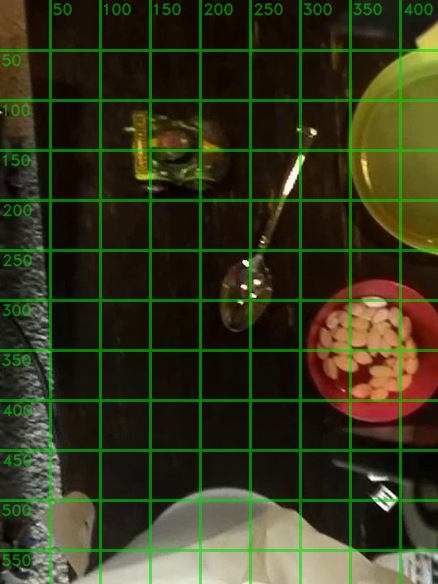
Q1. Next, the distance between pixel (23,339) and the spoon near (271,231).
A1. It's about 0.523 m.

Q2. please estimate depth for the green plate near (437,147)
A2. Close to 0.661 m.

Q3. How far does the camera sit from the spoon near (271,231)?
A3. About 0.660 m from the camera.

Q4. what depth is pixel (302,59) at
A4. It's about 0.669 m away.

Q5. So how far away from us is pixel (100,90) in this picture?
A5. It's about 0.667 m away.

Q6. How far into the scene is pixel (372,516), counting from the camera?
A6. That's 0.645 m.

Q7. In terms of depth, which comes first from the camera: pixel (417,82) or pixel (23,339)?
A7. Pixel (417,82), I think.

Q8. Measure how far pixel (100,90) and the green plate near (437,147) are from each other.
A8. Straight line: 0.303 m.

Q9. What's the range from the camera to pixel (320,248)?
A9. The depth is 0.660 m.

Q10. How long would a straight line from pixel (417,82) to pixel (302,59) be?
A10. It's about 0.105 m.

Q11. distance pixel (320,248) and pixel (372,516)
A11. 0.250 m

